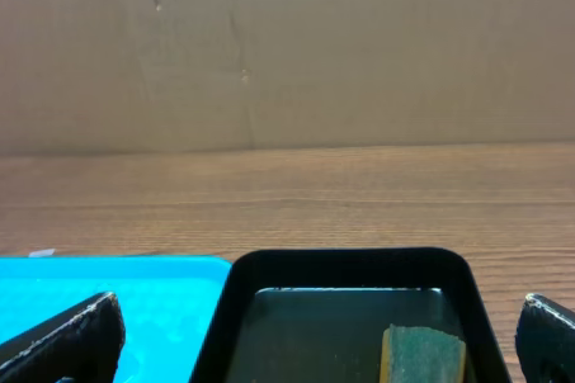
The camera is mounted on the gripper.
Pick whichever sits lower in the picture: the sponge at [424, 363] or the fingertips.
The sponge at [424, 363].
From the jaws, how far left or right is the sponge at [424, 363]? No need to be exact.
7 cm to the right.
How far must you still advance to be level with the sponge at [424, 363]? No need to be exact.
11 cm.
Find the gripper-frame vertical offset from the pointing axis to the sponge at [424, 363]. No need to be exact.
14 cm down.
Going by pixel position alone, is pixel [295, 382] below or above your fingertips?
Below.
